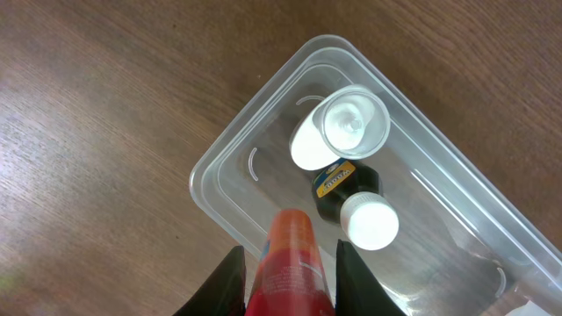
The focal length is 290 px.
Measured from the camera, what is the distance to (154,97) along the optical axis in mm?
267

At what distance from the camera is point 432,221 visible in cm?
27.9

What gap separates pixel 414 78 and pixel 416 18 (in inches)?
2.09

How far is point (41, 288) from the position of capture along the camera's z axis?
0.958 ft

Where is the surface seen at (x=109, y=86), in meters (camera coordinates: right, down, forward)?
(-0.159, -0.066, 0.265)

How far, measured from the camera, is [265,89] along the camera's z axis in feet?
0.555

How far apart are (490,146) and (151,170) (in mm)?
327

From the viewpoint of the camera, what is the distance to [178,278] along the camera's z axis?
0.948 feet

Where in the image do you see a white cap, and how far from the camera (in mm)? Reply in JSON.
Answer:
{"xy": [360, 206], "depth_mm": 157}

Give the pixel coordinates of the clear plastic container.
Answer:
(219,190)

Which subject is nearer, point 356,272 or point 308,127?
point 356,272

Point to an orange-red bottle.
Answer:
(290, 258)

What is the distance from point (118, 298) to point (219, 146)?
234 millimetres

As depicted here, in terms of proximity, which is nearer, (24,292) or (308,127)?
(308,127)

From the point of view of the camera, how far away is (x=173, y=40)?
26.0 cm

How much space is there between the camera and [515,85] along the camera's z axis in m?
0.263

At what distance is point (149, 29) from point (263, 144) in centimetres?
14.8

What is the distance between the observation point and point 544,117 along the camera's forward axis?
0.266 metres

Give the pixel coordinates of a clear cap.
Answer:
(338, 132)

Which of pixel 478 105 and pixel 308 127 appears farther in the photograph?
pixel 478 105

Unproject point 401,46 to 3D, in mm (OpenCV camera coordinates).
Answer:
(113, -101, 259)
